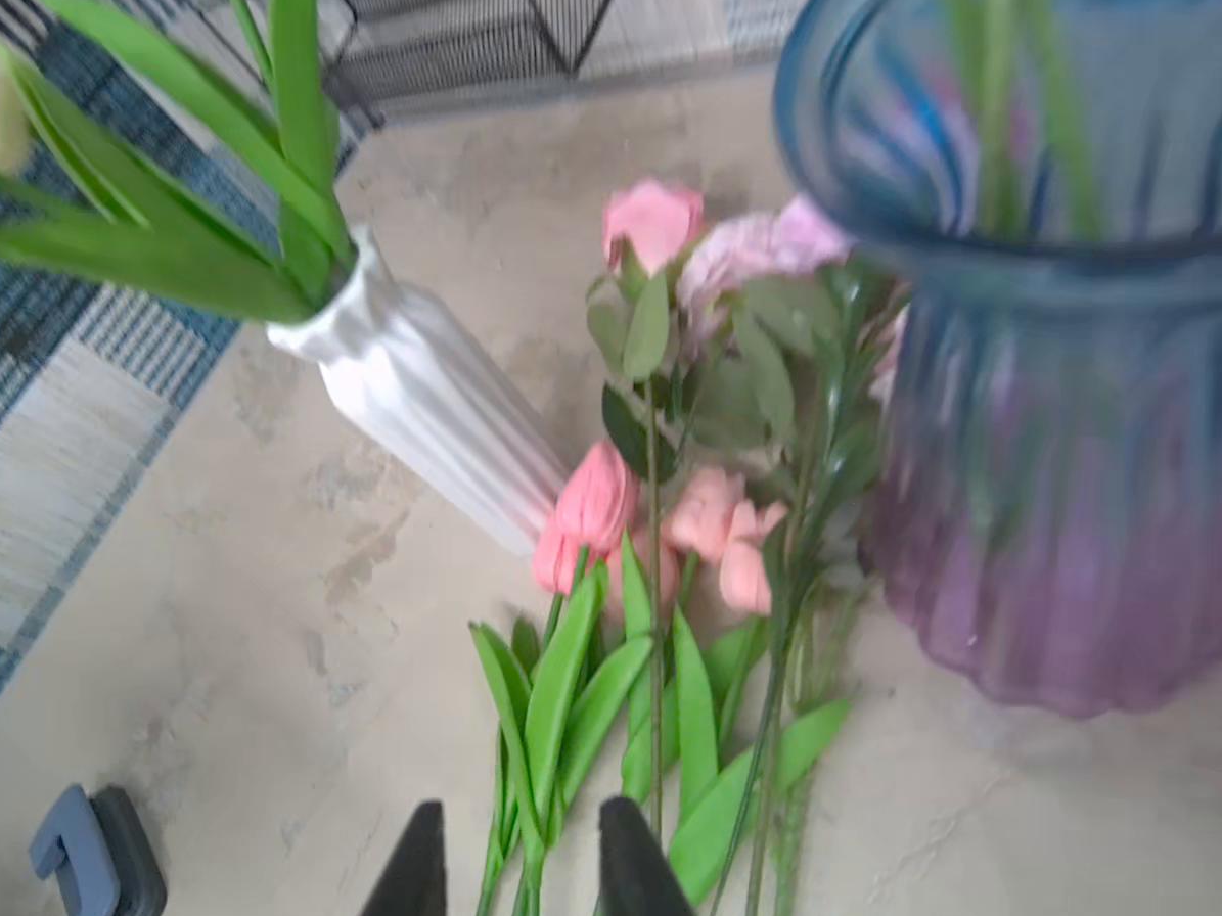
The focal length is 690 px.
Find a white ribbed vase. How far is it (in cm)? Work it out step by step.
Location: (416, 382)
Edges: (388, 449), (484, 351)
Apparent size = √((484 - 388)² + (449 - 351)²) = 137 px
Actual size ≈ 5.6 cm
Depth = focal length · actual size / apparent size = 690 · 5.6 / 137 = 28.2 cm
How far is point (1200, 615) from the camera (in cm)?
19.3
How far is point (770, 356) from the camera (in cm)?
31.3
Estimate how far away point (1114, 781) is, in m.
0.228
